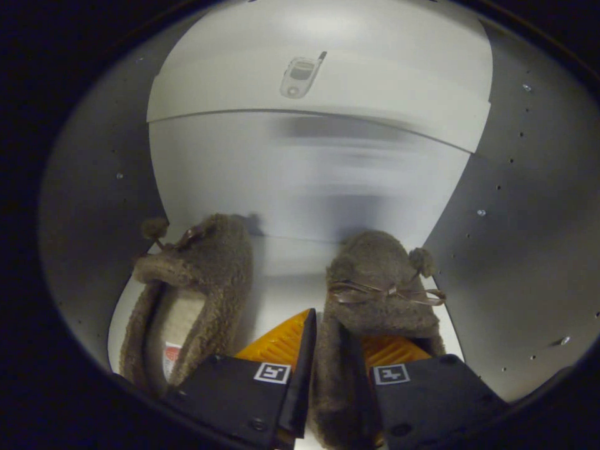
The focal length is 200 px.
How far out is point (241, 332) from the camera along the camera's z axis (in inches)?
5.93

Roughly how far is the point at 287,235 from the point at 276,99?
16.7 cm

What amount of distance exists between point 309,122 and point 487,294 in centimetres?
22.5

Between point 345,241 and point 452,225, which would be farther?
point 345,241

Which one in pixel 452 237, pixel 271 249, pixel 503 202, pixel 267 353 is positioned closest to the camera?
pixel 267 353

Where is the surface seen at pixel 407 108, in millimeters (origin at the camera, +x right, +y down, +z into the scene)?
(82, -115, 128)

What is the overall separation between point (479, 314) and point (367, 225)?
6.37 inches

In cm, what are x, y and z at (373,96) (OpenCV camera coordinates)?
(5.1, -12.1, 12.7)

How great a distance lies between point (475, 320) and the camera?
11.0 centimetres

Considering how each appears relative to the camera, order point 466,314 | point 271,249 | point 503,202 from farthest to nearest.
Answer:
1. point 271,249
2. point 466,314
3. point 503,202

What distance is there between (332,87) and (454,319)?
0.27m

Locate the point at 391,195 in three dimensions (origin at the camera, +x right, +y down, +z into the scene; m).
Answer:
(0.091, -0.035, 0.191)

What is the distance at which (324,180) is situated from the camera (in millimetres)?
187

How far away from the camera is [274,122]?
0.499 ft

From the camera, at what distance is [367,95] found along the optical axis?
12.7 centimetres

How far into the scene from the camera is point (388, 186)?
18.4 centimetres

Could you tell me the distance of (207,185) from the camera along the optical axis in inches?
7.84

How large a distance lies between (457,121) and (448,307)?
0.715 ft

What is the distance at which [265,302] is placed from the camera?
0.18 meters

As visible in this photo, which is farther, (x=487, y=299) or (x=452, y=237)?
(x=452, y=237)

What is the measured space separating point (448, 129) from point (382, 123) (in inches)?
2.56

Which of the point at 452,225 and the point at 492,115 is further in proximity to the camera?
the point at 452,225

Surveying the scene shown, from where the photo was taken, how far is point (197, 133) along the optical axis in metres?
0.16
